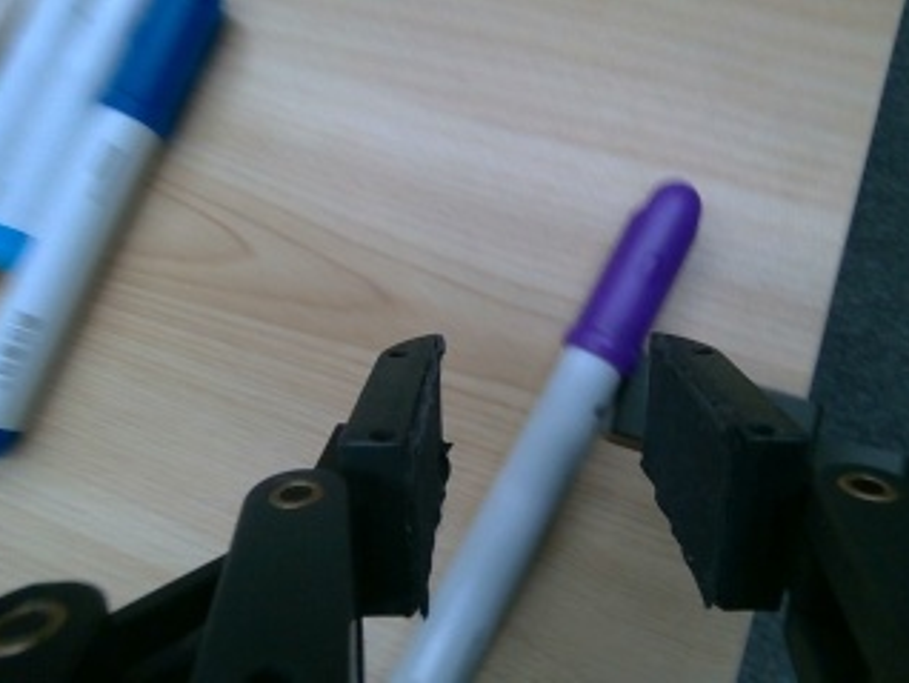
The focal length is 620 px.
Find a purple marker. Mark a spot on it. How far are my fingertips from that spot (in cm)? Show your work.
Where the fingertips would meet: pixel (542, 376), depth ≈ 11.2 cm
Purple marker: pixel (607, 338), depth ≈ 13.9 cm
Forward = object depth - fingertip depth = 13.9 - 11.2 = 2.7 cm
Right of the fingertips ≈ 1.7 cm
Down from the fingertips ≈ -0.7 cm
Straight-line distance = sqrt(forward^2 + right^2 + down^2) = sqrt(2.7^2 + 1.7^2 + (-0.7)^2) = 3.3 cm
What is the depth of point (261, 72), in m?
0.171
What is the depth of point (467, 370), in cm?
15.0
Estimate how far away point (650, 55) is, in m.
0.166
